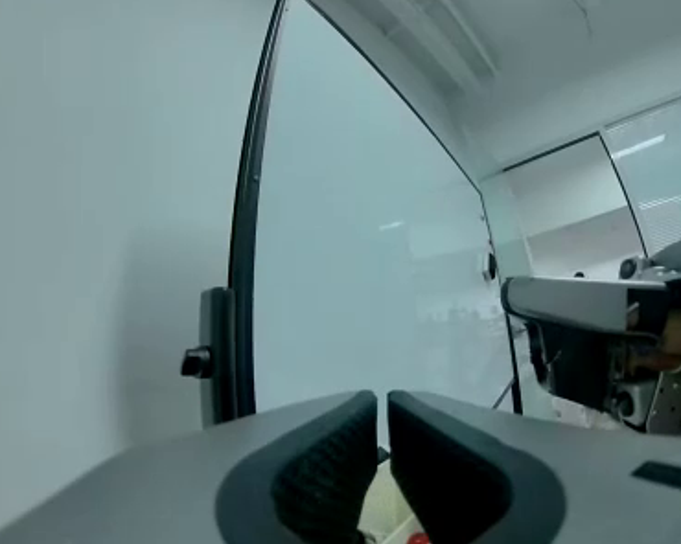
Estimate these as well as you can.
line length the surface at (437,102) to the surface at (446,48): 0.47 m
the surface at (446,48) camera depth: 1.63 m
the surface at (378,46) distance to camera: 1.56 m
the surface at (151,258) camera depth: 0.56 m
